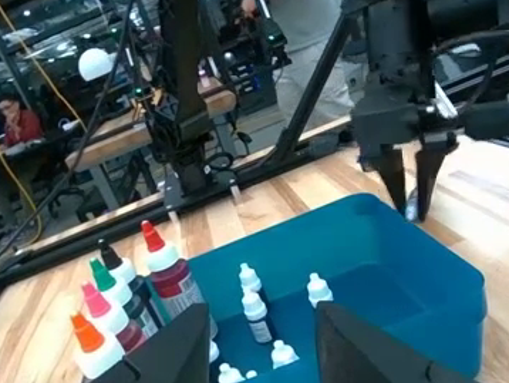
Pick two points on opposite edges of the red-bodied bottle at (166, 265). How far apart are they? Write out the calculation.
Physical size ≈ 3.0 cm
Edge pixels: (150, 273), (183, 258)
Size in pixels = √((183 - 150)² + (273 - 258)²) = 36 px
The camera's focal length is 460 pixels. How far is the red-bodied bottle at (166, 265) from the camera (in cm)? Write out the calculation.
Depth = focal length × physical size / size in pixels = 460 × 3.0 / 36 = 38.3 cm
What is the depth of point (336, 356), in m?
0.09
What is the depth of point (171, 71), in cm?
64.7
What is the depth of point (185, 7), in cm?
59.8
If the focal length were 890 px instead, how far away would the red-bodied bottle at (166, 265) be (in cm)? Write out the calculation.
Depth = focal length × physical size / size in pixels = 890 × 3.0 / 36 = 74.2 cm
